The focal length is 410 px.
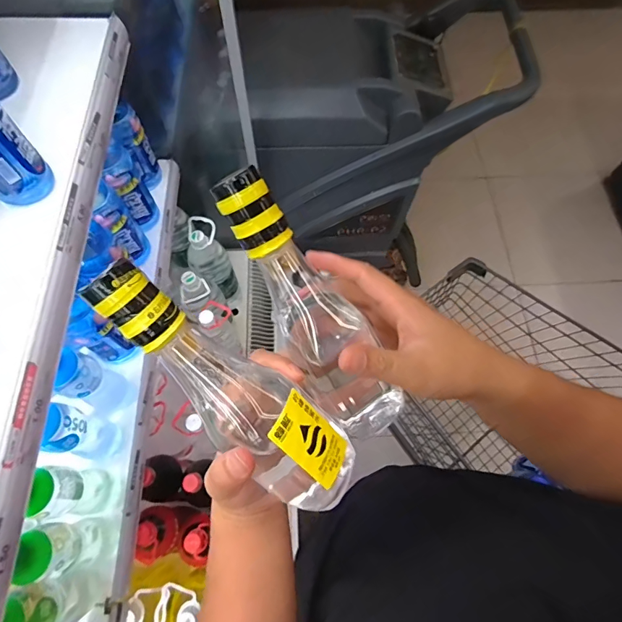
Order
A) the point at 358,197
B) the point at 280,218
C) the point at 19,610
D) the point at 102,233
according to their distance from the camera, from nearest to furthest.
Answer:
the point at 280,218, the point at 19,610, the point at 102,233, the point at 358,197

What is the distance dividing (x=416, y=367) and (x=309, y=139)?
864mm

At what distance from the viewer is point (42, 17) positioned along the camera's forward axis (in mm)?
644

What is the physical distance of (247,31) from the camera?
929mm

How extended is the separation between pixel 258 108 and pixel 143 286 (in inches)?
33.41

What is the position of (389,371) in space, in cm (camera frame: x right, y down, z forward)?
(5.2, 4.0, 27.0)

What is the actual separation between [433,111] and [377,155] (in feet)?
0.549

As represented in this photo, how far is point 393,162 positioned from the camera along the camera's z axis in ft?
3.589

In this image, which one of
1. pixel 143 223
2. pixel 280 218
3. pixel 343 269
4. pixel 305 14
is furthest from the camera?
pixel 305 14

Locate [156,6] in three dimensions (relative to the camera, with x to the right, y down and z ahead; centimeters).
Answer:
(-37.1, -73.2, 97.6)

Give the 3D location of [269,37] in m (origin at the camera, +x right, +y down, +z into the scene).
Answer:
(-0.098, -0.646, 0.961)

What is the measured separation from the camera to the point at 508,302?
1.026 metres

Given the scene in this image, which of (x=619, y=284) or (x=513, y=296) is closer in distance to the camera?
(x=513, y=296)

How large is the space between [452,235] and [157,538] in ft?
5.940

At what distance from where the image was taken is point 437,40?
1.099 meters

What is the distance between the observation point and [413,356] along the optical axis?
27.9cm

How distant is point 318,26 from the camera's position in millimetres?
993

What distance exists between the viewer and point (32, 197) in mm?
503

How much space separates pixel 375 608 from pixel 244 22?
1.096 m

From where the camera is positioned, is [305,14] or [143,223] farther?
[305,14]

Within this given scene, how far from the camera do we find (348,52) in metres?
1.007

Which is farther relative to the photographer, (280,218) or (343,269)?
(343,269)

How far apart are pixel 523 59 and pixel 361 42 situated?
38.7 cm
